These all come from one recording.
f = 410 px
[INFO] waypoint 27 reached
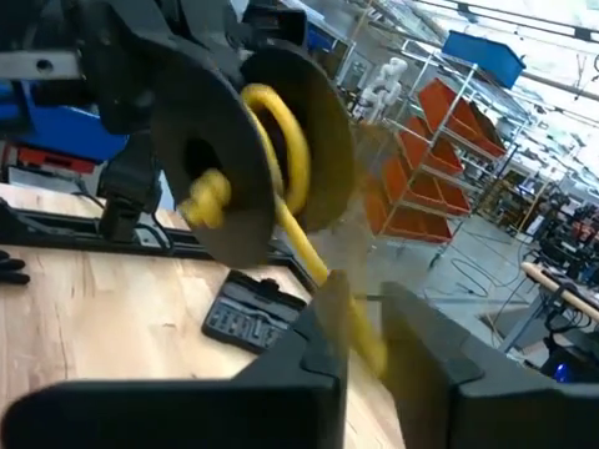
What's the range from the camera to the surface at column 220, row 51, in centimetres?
16.6
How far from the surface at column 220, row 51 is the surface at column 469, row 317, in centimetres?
344.9
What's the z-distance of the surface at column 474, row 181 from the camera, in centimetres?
359.8
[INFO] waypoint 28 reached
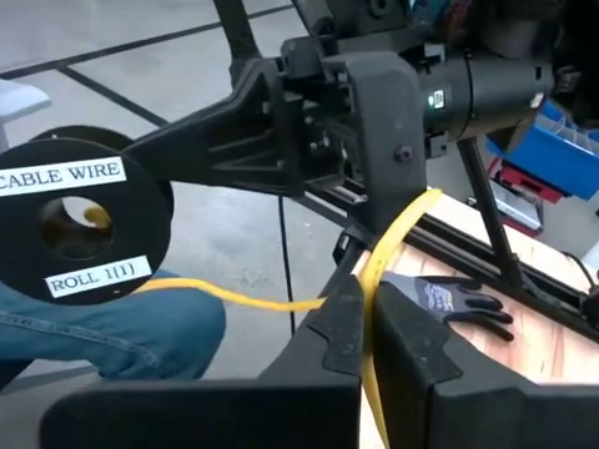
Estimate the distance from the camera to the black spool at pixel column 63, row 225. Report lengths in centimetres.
16.5
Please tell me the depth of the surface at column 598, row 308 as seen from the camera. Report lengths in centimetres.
55.4
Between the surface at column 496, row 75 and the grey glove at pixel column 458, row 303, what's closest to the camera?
surface at column 496, row 75
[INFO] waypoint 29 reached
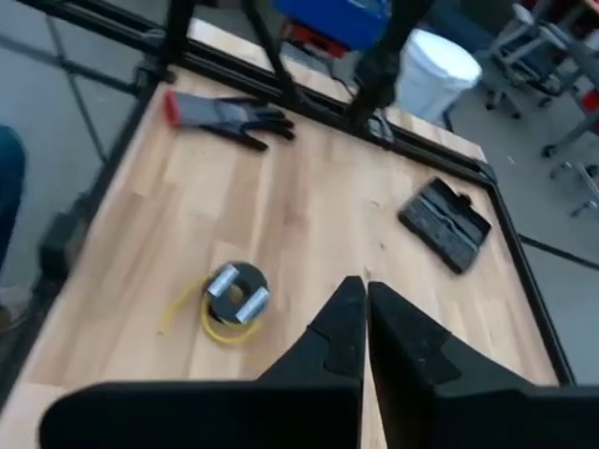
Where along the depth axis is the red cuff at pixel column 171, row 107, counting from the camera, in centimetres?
62.2
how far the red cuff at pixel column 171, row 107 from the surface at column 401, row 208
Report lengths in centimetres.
41.1
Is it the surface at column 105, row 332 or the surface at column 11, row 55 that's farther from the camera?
surface at column 11, row 55
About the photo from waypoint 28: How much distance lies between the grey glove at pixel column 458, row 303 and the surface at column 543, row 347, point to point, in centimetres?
13.5
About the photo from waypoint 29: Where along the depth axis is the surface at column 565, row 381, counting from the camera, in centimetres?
62.2
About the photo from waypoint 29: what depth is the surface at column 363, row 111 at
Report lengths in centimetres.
76.9
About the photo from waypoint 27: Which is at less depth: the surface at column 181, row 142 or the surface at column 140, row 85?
surface at column 181, row 142
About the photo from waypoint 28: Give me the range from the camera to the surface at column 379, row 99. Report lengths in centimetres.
10.8
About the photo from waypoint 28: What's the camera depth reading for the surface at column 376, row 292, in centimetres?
9.5
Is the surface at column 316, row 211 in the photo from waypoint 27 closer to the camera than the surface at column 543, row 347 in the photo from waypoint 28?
Yes.
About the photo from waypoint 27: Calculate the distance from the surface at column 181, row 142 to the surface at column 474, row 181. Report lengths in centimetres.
385.3
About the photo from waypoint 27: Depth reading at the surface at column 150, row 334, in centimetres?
55.4
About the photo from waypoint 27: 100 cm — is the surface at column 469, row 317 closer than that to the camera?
No.
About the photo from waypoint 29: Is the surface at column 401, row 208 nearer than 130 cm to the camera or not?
Yes.
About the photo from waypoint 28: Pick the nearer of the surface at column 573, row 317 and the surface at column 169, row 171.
surface at column 169, row 171
